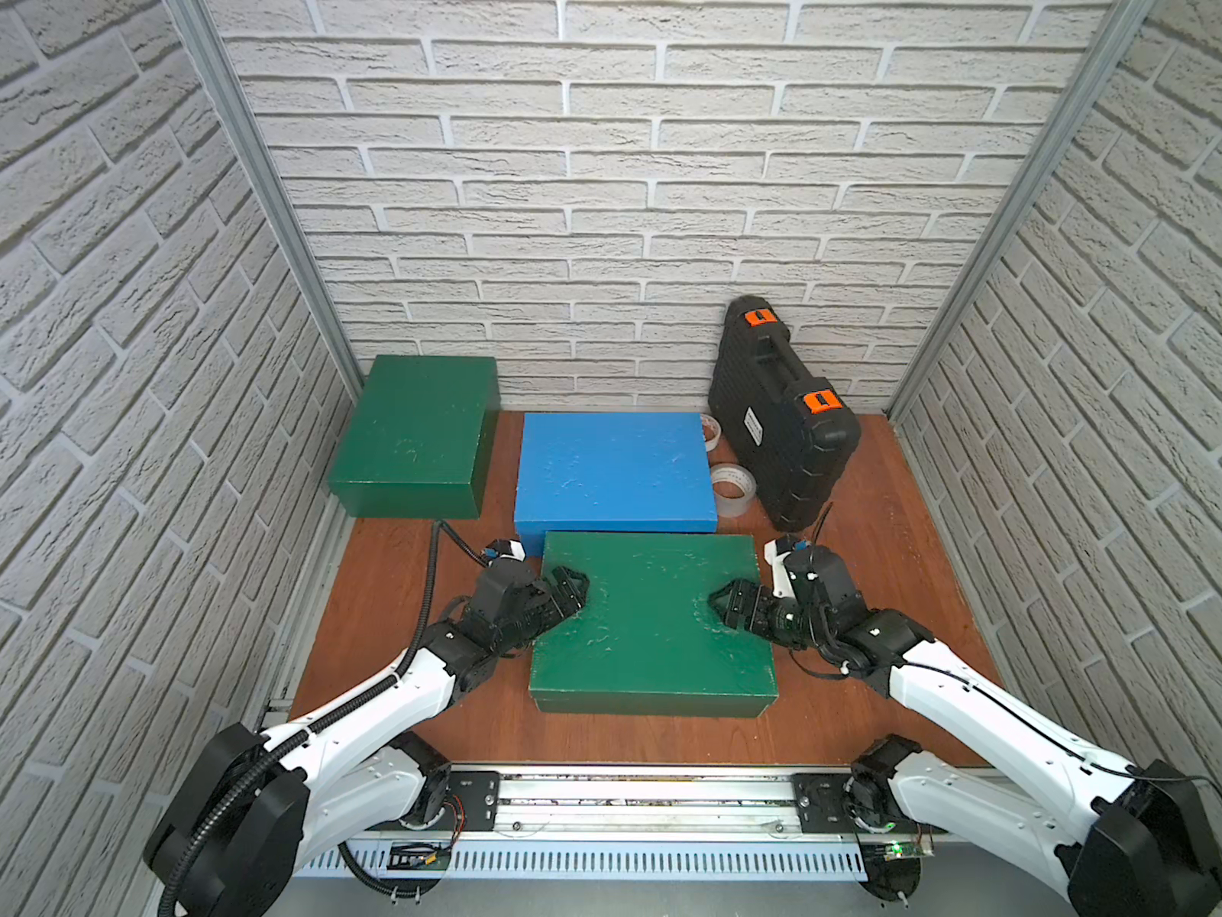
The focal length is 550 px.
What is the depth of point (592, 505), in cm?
93.1
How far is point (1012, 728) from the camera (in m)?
0.48
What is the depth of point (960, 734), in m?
0.52
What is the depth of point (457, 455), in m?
1.00
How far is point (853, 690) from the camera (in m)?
0.86
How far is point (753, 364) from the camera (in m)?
0.99
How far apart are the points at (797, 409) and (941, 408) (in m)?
0.45
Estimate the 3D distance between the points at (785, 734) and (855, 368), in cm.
76.6
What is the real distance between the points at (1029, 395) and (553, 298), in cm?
82.2
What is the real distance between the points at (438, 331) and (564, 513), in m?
0.49
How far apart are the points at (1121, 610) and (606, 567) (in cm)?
68.8
